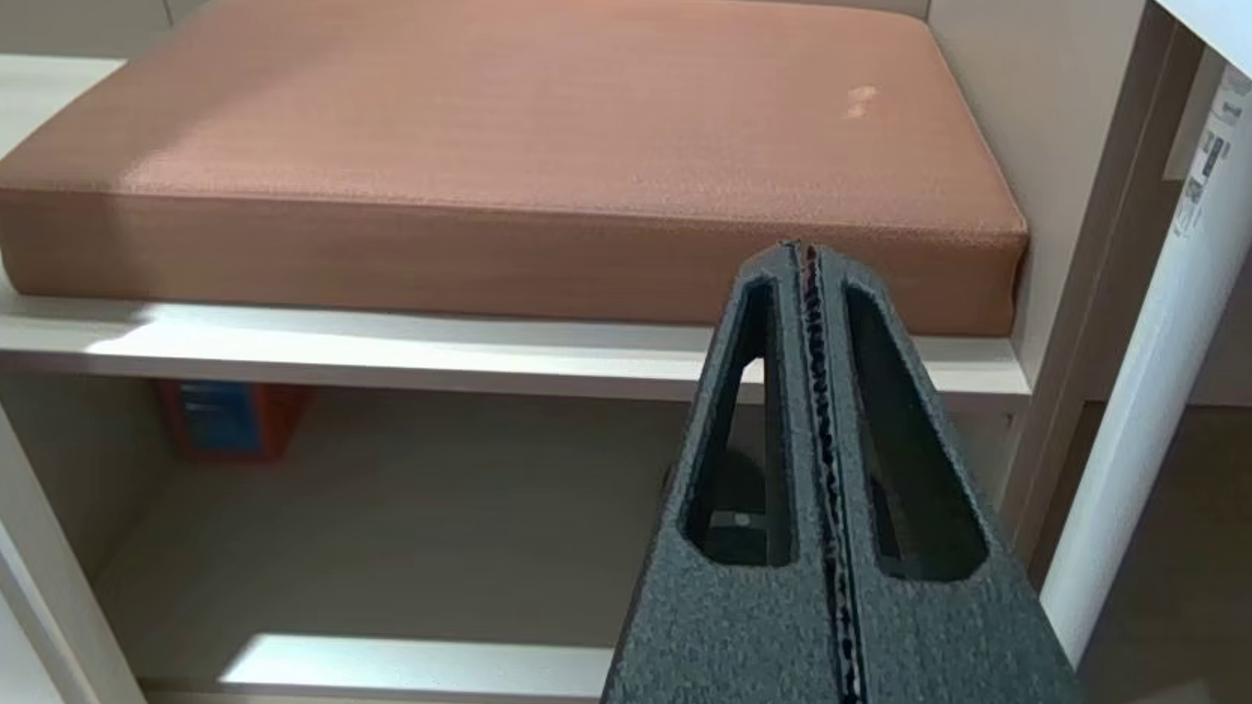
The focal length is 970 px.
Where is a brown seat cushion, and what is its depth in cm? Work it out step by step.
Position in the image: (439, 148)
Edges: (35, 131), (999, 173)
Span in pixels = sqrt((999 - 35)^2 + (173 - 131)^2) = 965 px
Real span ≈ 64.2 cm
Distance = focal length * real span / span in pixels = 970 * 64.2 / 965 = 64.5 cm
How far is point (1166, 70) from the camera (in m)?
0.490
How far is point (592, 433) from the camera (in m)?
1.034
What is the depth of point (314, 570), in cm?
88.6
